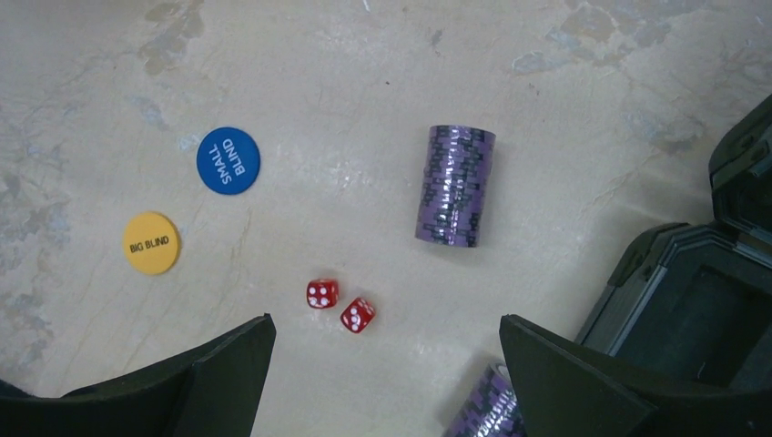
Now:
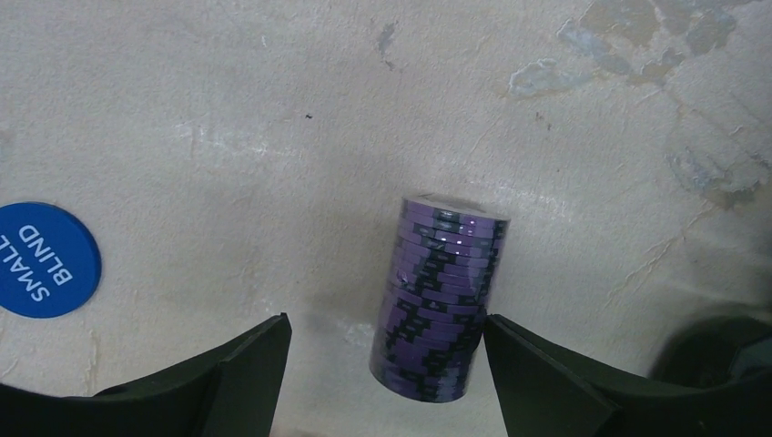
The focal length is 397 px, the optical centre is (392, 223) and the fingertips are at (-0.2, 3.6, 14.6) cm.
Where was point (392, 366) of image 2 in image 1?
[420, 223]
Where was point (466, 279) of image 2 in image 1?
[456, 163]
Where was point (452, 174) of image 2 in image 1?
[472, 120]
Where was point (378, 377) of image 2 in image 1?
[415, 235]
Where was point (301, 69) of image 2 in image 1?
[385, 56]
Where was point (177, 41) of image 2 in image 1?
[319, 40]
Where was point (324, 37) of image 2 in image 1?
[400, 37]
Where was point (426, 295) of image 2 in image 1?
[434, 175]
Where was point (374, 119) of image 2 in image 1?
[426, 85]
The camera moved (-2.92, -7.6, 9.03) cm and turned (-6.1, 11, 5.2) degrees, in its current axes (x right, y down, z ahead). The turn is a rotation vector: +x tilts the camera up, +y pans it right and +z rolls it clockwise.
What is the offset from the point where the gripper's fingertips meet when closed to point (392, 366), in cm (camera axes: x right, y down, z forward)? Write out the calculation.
Same point in image 1: (420, 223)
Lens distortion: small
Without the rotation = (420, 223) rotated by (6.1, -11, -5.2) degrees = (341, 181)
Parallax in y = 181 - 366 = -185 px
Pixels from centre = 181 - 223 = -42 px
Depth = (focal length * move down - pixels from centre * move ahead) / parallax = (397 * (-7.6) - (-42) * 9.03) / (-185) = (-3017.2 - (-379.26)) / (-185) = -2637.94 / (-185) = 14.3 cm
Right of the camera = (x - centre x) * depth / focal length = (392 - 392) * 14.3 / 397 = 0.0 cm
Down from the camera = (y - centre y) * depth / focal length = (366 - 223) * 14.3 / 397 = 5.2 cm
Offset = (right, down, depth) - fingertips = (0.0, 5.2, 14.3) - (-0.2, 3.6, 14.6) = (0.2, 1.6, -0.3) cm
Between the fingers? yes
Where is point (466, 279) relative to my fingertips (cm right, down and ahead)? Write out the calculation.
Same point in image 1: (456, 163)
Lens distortion: small
Without the rotation = (456, 163) rotated by (6.1, -11, -5.2) degrees = (372, 118)
Parallax in y = 118 - 279 = -161 px
Pixels from centre = 118 - 223 = -105 px
Depth = (focal length * move down - pixels from centre * move ahead) / parallax = (397 * (-7.6) - (-105) * 9.03) / (-161) = (-3017.2 - (-948.15)) / (-161) = -2069.05 / (-161) = 12.9 cm
Right of the camera = (x - centre x) * depth / focal length = (466 - 392) * 12.9 / 397 = 2.4 cm
Down from the camera = (y - centre y) * depth / focal length = (279 - 223) * 12.9 / 397 = 1.8 cm
Offset = (right, down, depth) - fingertips = (2.4, 1.8, 12.9) - (-0.2, 3.6, 14.6) = (2.6, -1.8, -1.7) cm
Between the fingers? no
